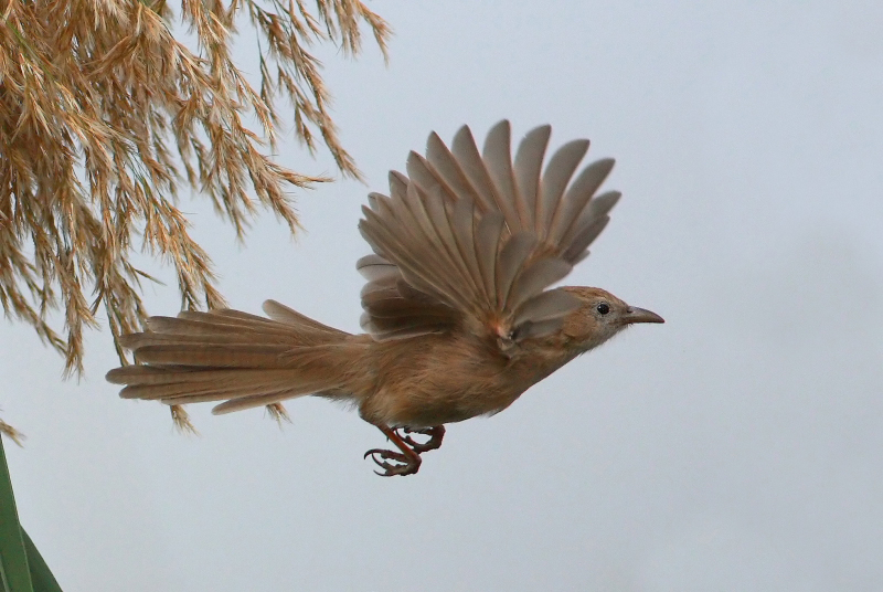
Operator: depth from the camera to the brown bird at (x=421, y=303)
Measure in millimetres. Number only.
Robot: 592
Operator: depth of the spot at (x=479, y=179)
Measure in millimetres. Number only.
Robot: 603
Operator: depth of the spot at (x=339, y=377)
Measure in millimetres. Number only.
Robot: 648
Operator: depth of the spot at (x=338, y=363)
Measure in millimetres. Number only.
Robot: 653
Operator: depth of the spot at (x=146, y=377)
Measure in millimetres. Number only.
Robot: 613
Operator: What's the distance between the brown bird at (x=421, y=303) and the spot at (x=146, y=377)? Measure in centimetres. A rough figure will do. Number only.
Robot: 12
